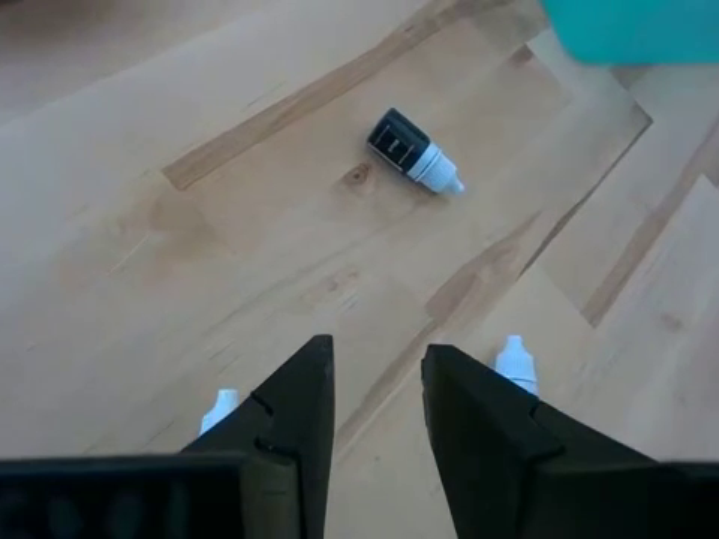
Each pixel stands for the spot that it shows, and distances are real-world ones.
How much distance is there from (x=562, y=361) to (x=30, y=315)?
0.698 feet

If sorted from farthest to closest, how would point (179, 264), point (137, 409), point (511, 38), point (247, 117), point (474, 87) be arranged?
point (511, 38) > point (474, 87) > point (247, 117) > point (179, 264) > point (137, 409)

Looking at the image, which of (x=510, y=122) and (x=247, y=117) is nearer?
(x=247, y=117)

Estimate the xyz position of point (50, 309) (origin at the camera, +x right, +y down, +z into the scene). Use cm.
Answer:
(-10.2, 1.3, 15.5)

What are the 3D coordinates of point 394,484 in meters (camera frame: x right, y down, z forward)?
(0.013, 0.078, 0.176)

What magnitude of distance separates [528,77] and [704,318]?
165mm

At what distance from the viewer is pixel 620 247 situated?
0.262m

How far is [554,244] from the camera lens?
0.246 metres

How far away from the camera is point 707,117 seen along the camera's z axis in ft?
1.103

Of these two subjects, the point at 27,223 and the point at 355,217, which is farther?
the point at 355,217

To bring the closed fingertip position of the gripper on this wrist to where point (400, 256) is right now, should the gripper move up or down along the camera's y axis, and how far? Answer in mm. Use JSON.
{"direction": "up", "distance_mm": 26}

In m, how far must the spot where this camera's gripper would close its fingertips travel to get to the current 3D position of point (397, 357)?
0.086

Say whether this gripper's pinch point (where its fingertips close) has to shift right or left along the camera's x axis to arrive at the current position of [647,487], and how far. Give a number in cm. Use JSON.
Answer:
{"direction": "right", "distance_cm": 1.9}

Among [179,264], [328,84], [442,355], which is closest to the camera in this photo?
[442,355]

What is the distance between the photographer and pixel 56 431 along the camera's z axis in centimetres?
14.4

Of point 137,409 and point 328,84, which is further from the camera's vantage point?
point 328,84

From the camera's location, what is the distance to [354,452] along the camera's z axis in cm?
17.5

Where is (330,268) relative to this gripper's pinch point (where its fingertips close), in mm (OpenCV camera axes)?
(-18, -20, 87)

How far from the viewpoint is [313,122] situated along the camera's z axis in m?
0.218

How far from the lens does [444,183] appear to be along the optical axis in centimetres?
22.0

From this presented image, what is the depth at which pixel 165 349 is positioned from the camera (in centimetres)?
16.3

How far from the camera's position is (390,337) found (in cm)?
19.6

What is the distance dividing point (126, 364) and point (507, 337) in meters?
0.154

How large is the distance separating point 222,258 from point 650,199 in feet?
0.806

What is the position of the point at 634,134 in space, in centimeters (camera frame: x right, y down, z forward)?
(16.7, -8.2, 30.1)

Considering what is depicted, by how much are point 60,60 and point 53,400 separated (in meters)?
0.131

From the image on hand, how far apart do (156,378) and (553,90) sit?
0.861 ft
